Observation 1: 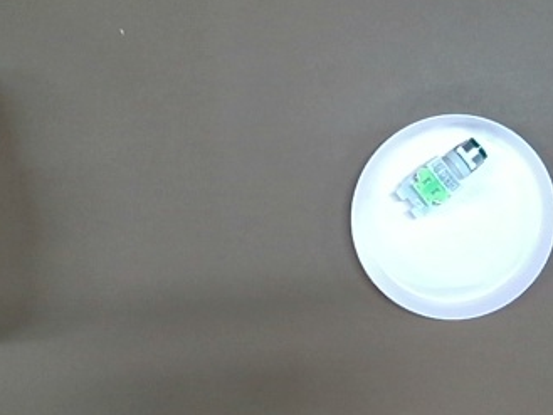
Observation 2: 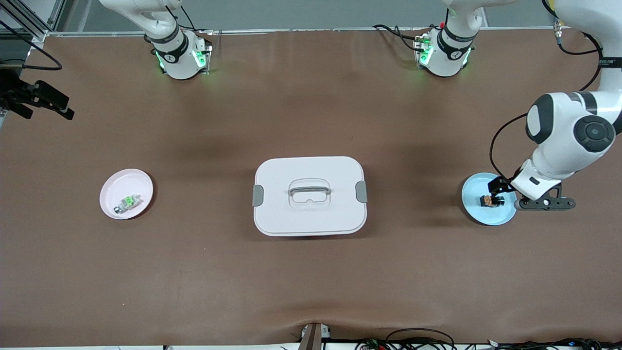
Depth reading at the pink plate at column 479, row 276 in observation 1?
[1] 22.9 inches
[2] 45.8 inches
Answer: 1
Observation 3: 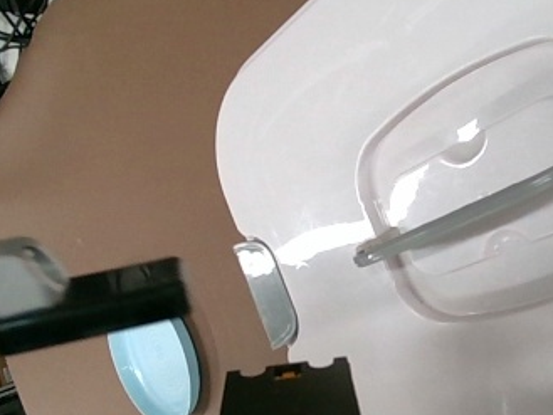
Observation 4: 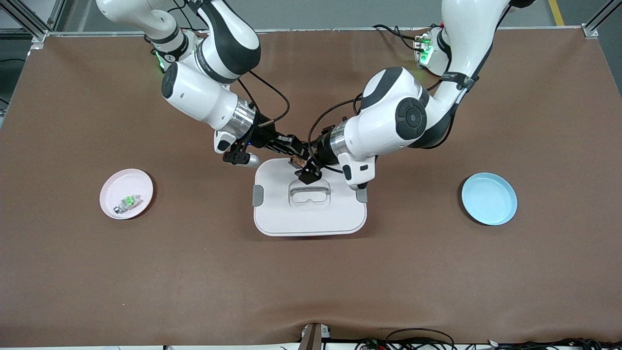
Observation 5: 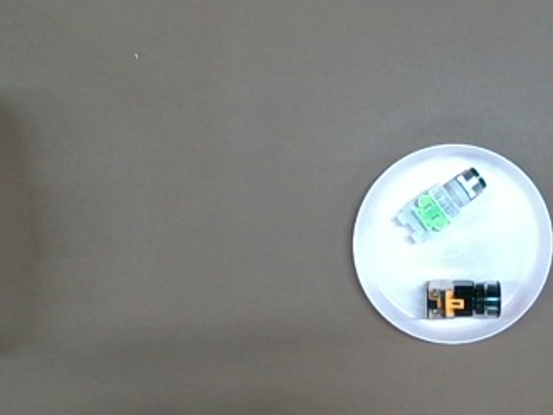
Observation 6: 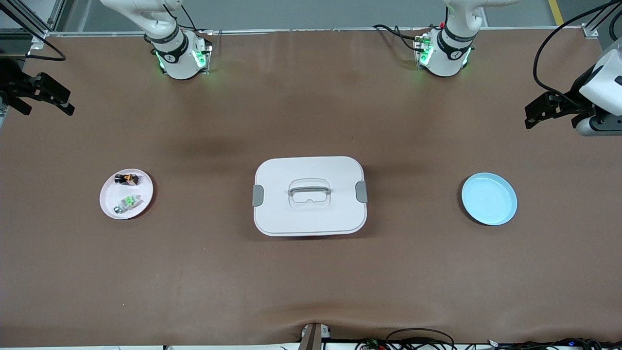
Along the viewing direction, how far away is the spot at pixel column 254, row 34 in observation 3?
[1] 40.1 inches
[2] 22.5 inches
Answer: 2
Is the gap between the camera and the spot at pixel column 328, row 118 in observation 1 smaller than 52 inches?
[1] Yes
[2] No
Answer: 1
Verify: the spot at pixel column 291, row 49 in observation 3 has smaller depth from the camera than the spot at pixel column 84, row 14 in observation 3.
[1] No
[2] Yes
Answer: 2
